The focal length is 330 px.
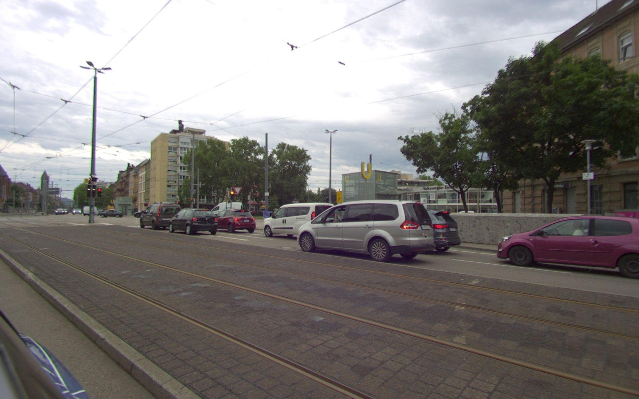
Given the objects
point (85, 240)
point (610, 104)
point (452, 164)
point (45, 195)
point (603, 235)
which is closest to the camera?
point (603, 235)

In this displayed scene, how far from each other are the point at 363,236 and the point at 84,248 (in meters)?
9.56

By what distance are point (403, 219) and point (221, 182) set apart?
75464 mm

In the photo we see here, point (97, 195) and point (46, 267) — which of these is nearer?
point (46, 267)

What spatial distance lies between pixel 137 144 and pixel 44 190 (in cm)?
7466

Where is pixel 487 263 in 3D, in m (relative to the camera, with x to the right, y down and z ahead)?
(4.98, 1.82, 9.54)

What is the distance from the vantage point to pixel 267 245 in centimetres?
1322

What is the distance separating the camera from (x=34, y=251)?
10.6 m

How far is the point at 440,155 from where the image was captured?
32.5 meters

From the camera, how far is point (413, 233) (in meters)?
8.51

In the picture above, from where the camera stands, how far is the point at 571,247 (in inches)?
335

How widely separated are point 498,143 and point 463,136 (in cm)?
1248

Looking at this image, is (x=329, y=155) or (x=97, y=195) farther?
(x=329, y=155)

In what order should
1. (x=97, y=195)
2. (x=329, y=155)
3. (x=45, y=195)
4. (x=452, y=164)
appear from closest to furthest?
(x=97, y=195), (x=452, y=164), (x=329, y=155), (x=45, y=195)

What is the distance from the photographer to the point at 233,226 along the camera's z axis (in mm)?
20451

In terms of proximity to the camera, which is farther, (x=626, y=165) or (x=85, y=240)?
(x=626, y=165)

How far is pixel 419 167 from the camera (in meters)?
37.7

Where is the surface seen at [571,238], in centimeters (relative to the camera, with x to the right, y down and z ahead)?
(659, 100, 852)

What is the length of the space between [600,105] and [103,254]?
23284 mm

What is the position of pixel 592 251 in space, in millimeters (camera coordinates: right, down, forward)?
(6875, 1268, 8218)

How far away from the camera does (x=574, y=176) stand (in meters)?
28.2

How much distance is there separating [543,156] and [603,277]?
1933 cm

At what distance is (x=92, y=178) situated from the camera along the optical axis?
28.8 m
